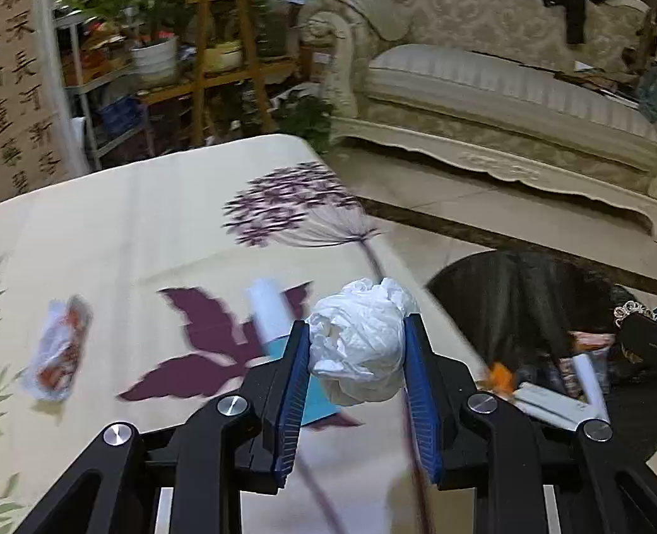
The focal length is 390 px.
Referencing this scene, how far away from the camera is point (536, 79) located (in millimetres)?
1215

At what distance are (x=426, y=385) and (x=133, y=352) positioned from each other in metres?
0.184

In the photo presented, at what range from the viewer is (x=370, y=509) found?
145 millimetres

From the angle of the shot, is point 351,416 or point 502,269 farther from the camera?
point 502,269

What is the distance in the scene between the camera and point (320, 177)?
0.343 metres

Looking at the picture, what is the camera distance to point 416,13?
1666mm

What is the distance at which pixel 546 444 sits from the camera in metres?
0.067

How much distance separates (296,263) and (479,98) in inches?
51.77

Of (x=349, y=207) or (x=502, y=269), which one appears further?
(x=502, y=269)

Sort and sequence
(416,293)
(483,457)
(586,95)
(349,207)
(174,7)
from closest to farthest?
(483,457) < (416,293) < (349,207) < (174,7) < (586,95)

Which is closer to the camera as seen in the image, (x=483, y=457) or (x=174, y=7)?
(x=483, y=457)

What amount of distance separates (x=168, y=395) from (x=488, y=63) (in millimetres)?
1622

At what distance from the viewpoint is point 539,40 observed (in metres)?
1.471

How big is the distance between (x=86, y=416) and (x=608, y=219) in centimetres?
182.6

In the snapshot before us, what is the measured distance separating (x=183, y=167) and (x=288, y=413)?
13.39 inches

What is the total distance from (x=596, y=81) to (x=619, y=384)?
4.822 ft

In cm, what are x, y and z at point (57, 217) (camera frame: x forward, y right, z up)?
(30.4, -26.3, 4.1)

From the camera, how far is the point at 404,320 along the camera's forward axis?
0.382ft

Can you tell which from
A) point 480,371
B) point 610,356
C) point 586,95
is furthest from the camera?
point 586,95

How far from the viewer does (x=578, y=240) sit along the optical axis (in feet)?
4.159

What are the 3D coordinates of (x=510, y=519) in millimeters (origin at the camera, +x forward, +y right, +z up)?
(46, 27, -40)

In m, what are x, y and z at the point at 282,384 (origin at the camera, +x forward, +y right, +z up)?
(0.090, -0.011, -0.028)

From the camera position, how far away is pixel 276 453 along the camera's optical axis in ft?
0.235
